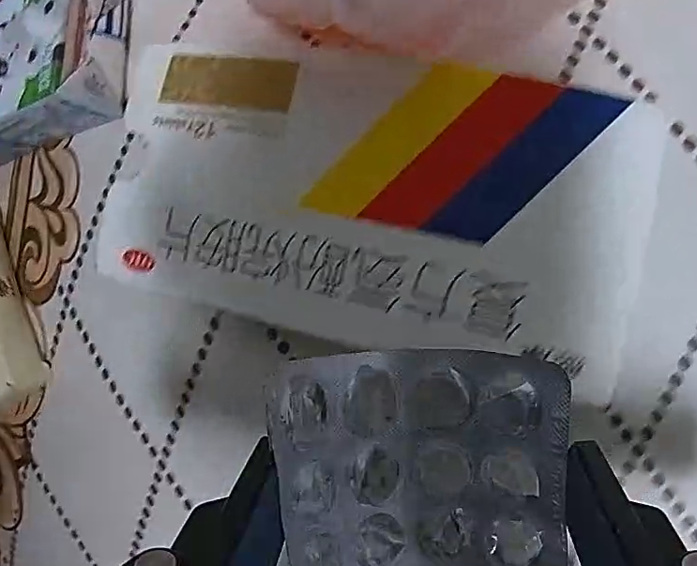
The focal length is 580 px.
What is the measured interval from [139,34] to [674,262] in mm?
177

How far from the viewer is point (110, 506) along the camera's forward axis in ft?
0.548

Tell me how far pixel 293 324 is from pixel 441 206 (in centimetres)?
4.7

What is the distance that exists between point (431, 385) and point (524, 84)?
0.249ft

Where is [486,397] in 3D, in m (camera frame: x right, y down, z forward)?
(0.027, 0.023, 0.111)

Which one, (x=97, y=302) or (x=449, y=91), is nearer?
(x=449, y=91)

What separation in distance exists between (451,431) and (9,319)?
0.530 feet

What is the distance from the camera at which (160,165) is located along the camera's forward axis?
0.161 m

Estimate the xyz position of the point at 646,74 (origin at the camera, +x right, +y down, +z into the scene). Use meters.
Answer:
(0.069, -0.051, 0.118)

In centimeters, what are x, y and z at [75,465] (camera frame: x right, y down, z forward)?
(-9.4, 5.9, 17.2)

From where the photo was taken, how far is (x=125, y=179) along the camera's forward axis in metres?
0.166

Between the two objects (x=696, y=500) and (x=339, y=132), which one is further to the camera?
(x=339, y=132)

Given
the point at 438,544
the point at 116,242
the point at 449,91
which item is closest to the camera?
the point at 438,544

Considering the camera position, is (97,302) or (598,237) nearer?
(598,237)

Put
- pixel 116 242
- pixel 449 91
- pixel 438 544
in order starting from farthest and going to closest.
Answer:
pixel 116 242, pixel 449 91, pixel 438 544

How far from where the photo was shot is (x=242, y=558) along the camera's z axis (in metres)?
0.080

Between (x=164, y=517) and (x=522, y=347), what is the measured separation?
0.117 metres

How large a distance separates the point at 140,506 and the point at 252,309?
0.248ft

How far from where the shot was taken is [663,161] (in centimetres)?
11.7

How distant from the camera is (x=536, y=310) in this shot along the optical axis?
12.6cm

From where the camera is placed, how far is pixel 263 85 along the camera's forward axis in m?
0.153

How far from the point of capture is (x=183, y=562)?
7.3 centimetres

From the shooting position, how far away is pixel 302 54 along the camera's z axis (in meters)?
0.151
